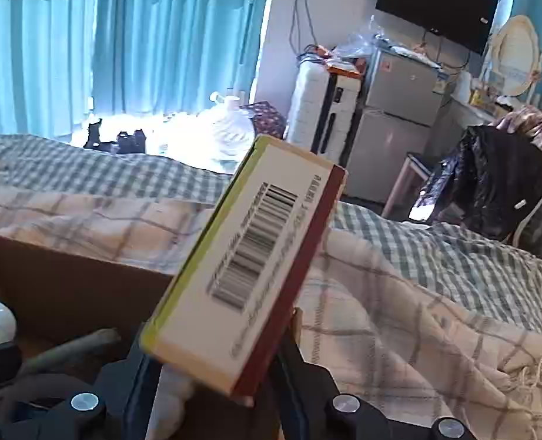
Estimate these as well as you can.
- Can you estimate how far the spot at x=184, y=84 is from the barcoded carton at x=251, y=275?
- It comes to 219.9 centimetres.
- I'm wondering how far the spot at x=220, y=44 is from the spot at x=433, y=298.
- I get 200.3 centimetres.
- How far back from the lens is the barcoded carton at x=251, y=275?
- It's about 8.4 centimetres away.
